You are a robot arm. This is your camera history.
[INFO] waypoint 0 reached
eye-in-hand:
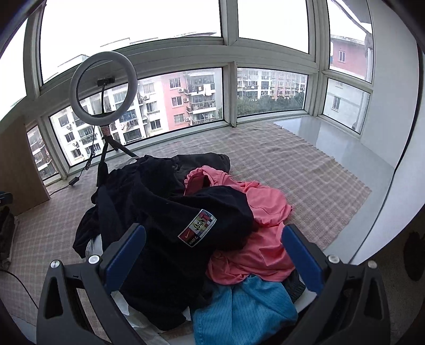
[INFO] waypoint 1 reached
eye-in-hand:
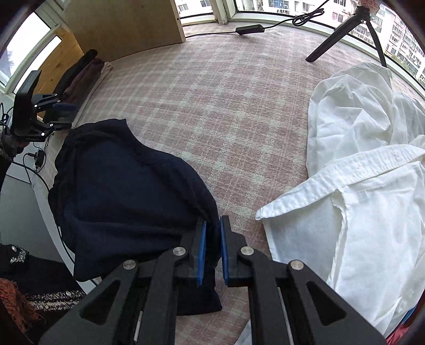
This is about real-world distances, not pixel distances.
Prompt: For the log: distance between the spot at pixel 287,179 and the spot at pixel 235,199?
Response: The straight-line distance between the spot at pixel 287,179 and the spot at pixel 235,199 is 64 millimeters.

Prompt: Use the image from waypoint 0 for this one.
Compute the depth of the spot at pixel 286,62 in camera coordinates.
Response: The range from the camera to the spot at pixel 286,62 is 704 millimeters.

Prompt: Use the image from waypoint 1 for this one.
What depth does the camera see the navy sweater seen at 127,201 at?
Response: From the lens, the navy sweater seen at 127,201 is about 172 millimeters away.

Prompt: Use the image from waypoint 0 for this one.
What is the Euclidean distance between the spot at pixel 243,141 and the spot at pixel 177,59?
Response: The Euclidean distance from the spot at pixel 243,141 to the spot at pixel 177,59 measures 457 millimeters.

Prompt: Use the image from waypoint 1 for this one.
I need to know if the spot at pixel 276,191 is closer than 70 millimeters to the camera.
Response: No.

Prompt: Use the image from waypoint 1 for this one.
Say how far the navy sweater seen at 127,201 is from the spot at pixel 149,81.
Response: The 3D distance between the navy sweater seen at 127,201 and the spot at pixel 149,81 comes to 276 millimeters.

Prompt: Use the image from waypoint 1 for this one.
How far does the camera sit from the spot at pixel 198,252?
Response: The distance between the camera and the spot at pixel 198,252 comes out to 78 millimeters.

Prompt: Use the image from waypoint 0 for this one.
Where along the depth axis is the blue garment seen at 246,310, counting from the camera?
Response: In camera coordinates, the blue garment seen at 246,310 has a depth of 217 millimeters.

